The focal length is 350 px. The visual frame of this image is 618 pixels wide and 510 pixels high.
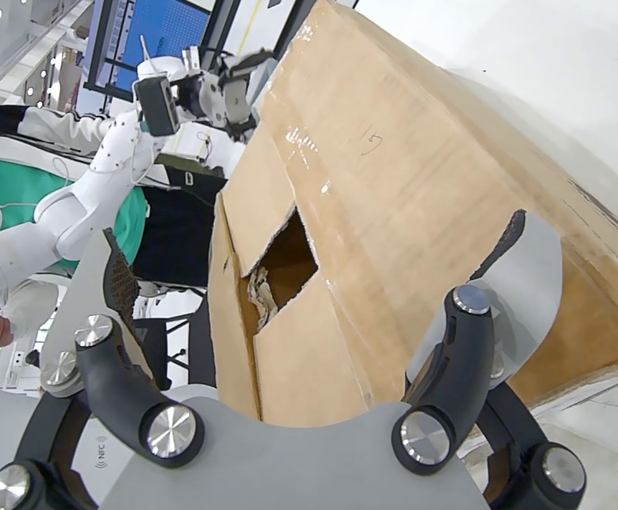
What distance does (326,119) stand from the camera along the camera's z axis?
23.7 cm

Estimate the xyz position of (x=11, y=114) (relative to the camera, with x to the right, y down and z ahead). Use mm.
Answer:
(-722, -332, 760)

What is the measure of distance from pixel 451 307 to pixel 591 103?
0.259 metres

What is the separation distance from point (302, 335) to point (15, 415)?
1.319ft

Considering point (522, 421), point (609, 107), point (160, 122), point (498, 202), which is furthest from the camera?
point (160, 122)

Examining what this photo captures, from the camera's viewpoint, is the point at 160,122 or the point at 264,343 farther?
the point at 160,122

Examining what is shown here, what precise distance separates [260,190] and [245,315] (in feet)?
0.354

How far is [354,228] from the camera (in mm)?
199

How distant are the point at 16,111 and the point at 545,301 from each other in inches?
42.91

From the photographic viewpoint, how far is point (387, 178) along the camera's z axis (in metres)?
0.175

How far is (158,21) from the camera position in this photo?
2373 mm

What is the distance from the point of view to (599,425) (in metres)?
0.220

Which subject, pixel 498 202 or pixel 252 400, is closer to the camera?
pixel 498 202

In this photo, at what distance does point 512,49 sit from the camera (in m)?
0.278

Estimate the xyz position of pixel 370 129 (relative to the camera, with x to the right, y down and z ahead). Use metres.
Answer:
(0.034, -0.072, 0.190)

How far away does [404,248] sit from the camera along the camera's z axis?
0.497ft

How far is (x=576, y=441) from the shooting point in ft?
0.758

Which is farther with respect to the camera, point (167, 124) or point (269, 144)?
point (167, 124)

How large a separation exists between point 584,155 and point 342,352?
0.742 ft

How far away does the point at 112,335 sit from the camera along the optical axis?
0.085 meters

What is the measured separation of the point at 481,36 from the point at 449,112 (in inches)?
10.32

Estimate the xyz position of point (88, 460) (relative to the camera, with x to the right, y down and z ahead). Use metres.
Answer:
(-0.264, 0.245, 0.437)

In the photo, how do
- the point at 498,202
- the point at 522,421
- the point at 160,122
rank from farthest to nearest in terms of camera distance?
the point at 160,122, the point at 498,202, the point at 522,421
